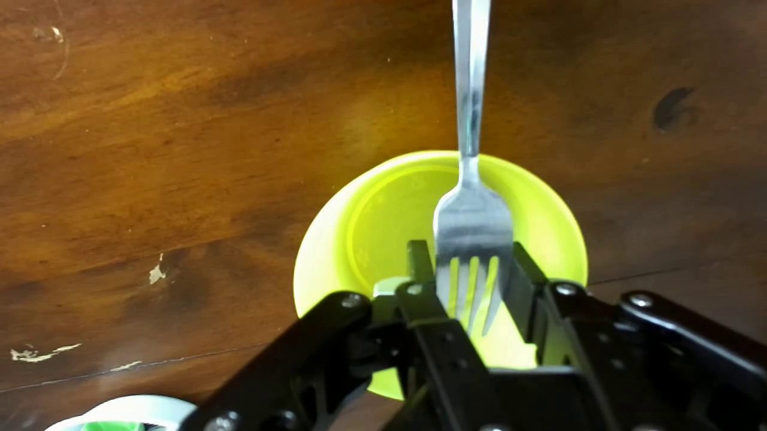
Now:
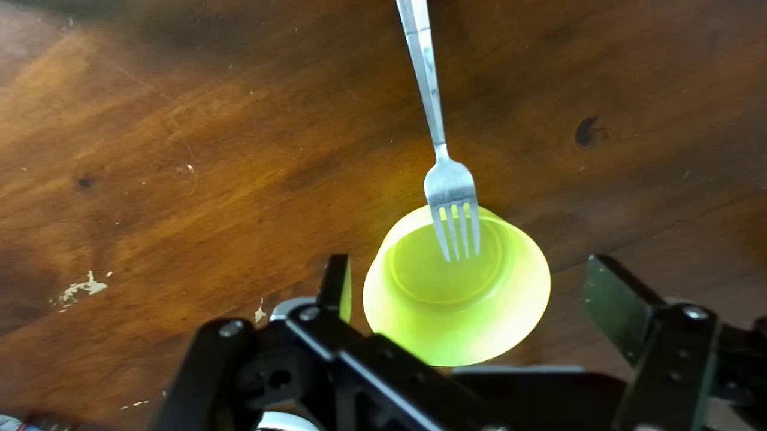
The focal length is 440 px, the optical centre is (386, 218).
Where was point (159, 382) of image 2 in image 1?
[6, 338]
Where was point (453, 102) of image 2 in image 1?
[498, 17]
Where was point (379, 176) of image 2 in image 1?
[360, 111]
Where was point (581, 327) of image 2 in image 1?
hidden
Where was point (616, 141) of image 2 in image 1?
[704, 131]
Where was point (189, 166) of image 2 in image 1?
[55, 30]
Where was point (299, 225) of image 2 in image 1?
[229, 161]
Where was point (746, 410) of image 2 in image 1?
on the gripper
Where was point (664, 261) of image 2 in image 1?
[699, 299]
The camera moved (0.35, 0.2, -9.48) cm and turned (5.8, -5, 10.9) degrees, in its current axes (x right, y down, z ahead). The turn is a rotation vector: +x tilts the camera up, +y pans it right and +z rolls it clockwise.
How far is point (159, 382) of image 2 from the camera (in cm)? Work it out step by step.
In image 1: (6, 338)
Lens distortion: small
Corrected for the turn = (6, 338) rotated by (-5.8, 5, -10.9) degrees = (87, 443)
Shift in x = 87 - 159 = -72 px
Pixels from centre = 87 - 386 = -299 px
Depth = (focal length · move right - pixels from centre · move ahead) / shift = (440 · 0.35 - (-299) · (-9.48)) / (-72) = (154 - 2834.52) / (-72) = -2680.52 / (-72) = 37.2 cm
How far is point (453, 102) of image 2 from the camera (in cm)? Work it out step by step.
In image 1: (498, 17)
Lens distortion: small
Corrected for the turn = (498, 17) rotated by (-5.8, 5, -10.9) degrees = (498, 44)
Shift in y = 44 - 102 = -58 px
Pixels from centre = 44 - 218 = -174 px
Depth = (focal length · move down - pixels from centre · move ahead) / shift = (440 · 0.2 - (-174) · (-9.48)) / (-58) = (88 - 1649.52) / (-58) = -1561.52 / (-58) = 26.9 cm
